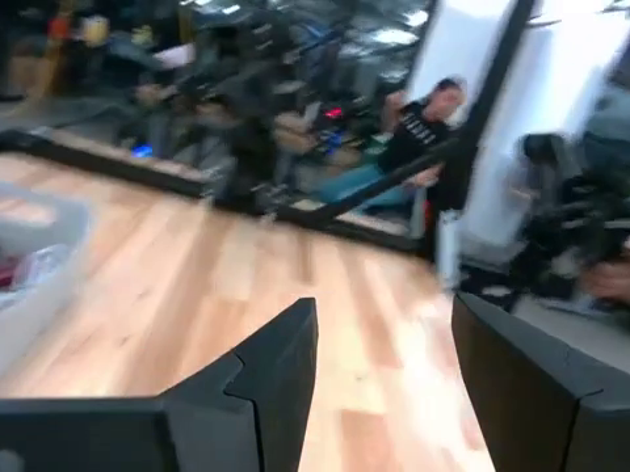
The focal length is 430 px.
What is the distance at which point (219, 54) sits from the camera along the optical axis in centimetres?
52.6

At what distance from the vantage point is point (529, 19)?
67.6 centimetres

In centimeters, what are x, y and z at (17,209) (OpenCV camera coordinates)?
(-25.8, -2.3, 38.7)

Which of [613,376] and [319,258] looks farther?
[319,258]

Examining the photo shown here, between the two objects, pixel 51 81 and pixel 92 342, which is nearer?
pixel 92 342

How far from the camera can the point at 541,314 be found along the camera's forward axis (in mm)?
3322

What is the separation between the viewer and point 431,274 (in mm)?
761

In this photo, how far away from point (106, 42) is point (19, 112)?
97.2 centimetres

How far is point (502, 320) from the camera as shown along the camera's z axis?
0.277 ft

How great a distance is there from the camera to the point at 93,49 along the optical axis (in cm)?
385.9

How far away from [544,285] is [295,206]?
0.54 m

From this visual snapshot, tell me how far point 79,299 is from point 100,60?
4.46 m

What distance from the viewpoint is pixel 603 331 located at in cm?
335.5

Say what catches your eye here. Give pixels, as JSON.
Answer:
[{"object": "person", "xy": [418, 131]}, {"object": "bin", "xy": [12, 283]}]

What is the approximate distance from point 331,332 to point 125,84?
4.53m

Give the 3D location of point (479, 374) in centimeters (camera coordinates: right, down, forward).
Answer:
(3.4, 2.9, 8.5)

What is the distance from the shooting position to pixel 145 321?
0.40 meters

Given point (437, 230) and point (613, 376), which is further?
point (437, 230)
